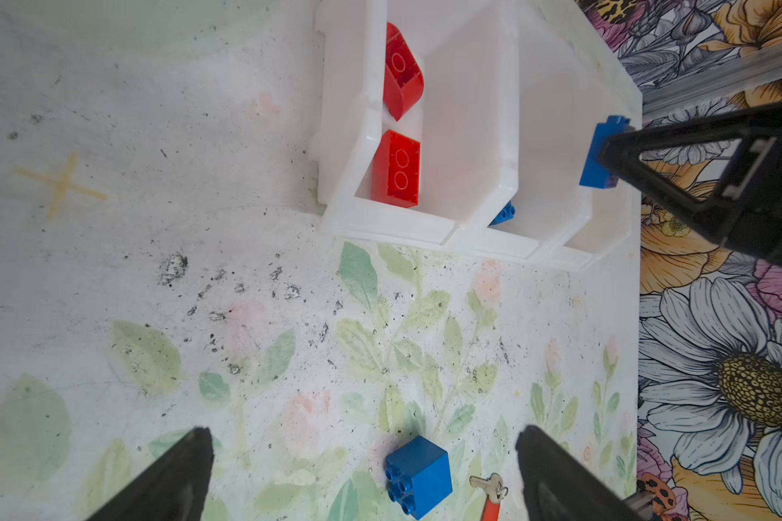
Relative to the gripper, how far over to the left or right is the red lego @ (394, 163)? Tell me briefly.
0.8 in right or so.

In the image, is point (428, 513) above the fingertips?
No.

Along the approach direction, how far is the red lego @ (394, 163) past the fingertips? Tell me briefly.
7.1 in along the approach axis.

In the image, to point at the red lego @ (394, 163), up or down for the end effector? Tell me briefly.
Up, in the camera frame.

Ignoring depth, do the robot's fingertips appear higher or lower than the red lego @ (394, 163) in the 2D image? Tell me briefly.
The robot's fingertips are lower in the 2D image.

